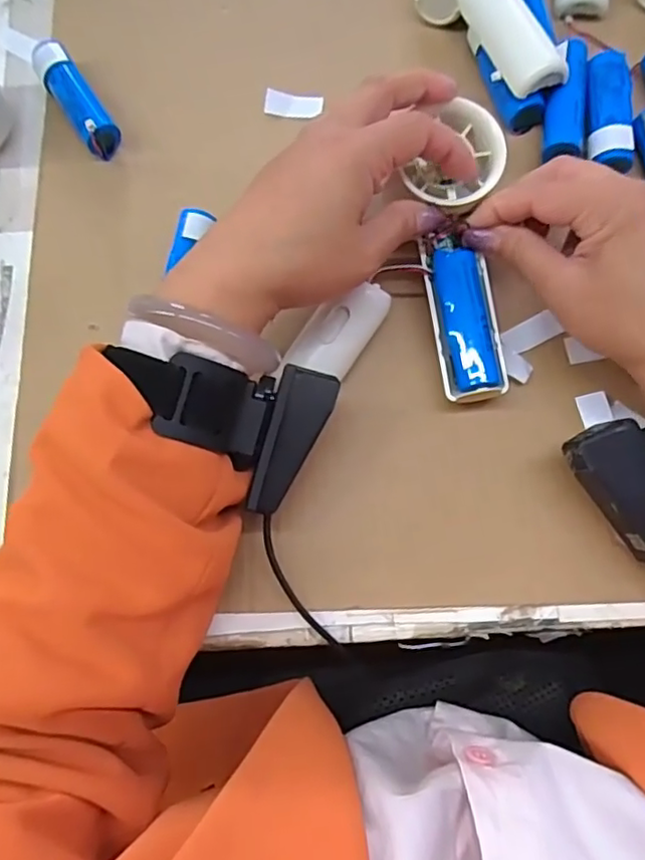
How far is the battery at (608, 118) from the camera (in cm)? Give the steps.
Opposite edges: (611, 48), (611, 167)
Real size ≈ 6.9 cm
Size in pixels = 167 - 48 = 119 px
Focal length ≈ 610 px
Distance from the camera = focal length * real size / size in pixels = 610 * 6.9 / 119 = 35.4 cm
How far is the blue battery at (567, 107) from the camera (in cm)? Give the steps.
Opposite edges: (567, 40), (562, 155)
Real size ≈ 6.7 cm
Size in pixels = sqrt((567 - 562)^2 + (155 - 40)^2) = 115 px
Distance from the camera = focal length * real size / size in pixels = 610 * 6.7 / 115 = 35.5 cm
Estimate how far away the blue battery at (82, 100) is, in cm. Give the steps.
Opposite edges: (38, 43), (113, 155)
Real size ≈ 8.2 cm
Size in pixels = sqrt((113 - 38)^2 + (155 - 43)^2) = 135 px
Distance from the camera = focal length * real size / size in pixels = 610 * 8.2 / 135 = 37.1 cm
